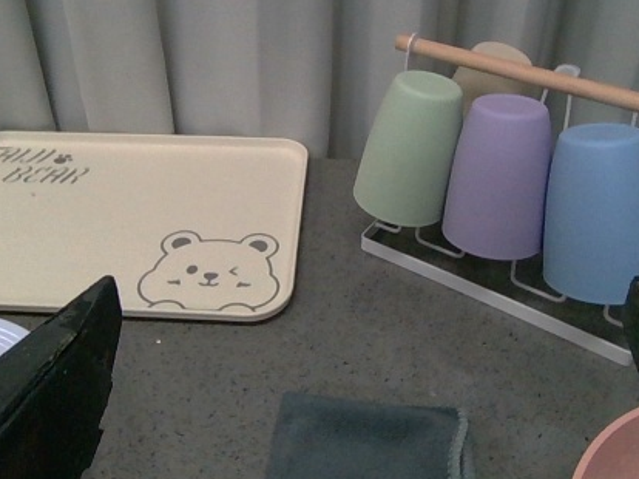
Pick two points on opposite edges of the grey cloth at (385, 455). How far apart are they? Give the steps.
True size ≈ 12.0 cm
Opposite edges: (269, 455), (471, 455)
Size in the image = 471 - 269 = 202 px
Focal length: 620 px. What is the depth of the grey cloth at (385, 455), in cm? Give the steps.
Depth = focal length × true size / size in the image = 620 × 12.0 / 202 = 36.8 cm
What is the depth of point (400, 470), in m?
0.36
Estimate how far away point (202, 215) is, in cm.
58.7
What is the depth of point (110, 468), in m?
0.37
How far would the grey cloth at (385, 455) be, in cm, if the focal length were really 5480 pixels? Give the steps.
Depth = focal length × true size / size in the image = 5480 × 12.0 / 202 = 325.5 cm
